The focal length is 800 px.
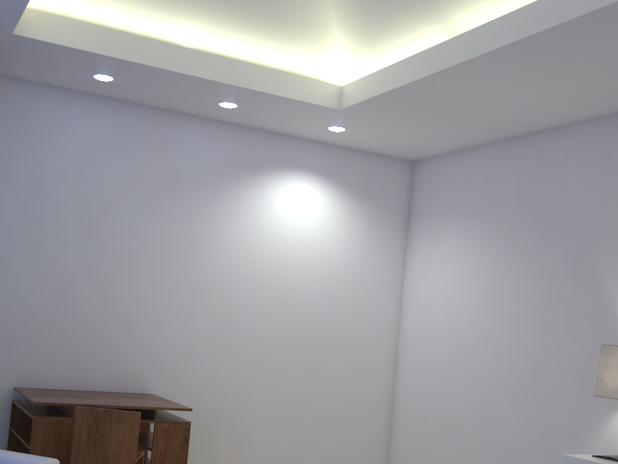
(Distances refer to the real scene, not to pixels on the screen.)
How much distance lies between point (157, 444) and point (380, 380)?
2178mm

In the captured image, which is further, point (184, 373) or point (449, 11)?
point (184, 373)

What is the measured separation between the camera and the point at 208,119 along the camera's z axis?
18.1 ft

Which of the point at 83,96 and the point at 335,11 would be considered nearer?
the point at 335,11

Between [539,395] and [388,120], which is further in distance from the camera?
[388,120]

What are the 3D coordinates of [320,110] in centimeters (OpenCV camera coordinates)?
(7, -76, 511)

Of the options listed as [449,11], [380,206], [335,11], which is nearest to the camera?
[449,11]

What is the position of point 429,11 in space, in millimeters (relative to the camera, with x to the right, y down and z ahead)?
(622, -1142, 4291)

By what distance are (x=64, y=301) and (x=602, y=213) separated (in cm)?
328

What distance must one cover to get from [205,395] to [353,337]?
4.13 ft

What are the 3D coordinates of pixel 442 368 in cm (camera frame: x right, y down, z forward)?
(95, 97, 569)

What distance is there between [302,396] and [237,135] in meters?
1.93

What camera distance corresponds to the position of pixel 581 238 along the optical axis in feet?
15.7

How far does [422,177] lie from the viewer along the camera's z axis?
6228 mm

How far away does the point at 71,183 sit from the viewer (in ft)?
16.5

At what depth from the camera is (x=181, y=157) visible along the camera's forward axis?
541 cm

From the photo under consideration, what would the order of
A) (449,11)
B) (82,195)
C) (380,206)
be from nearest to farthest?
(449,11)
(82,195)
(380,206)

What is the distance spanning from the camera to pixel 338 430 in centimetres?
588

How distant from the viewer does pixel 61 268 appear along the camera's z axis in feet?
16.3

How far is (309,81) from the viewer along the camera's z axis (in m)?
4.97

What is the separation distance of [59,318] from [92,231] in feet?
1.96

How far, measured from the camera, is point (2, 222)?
4.81 meters

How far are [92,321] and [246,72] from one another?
1.84 m
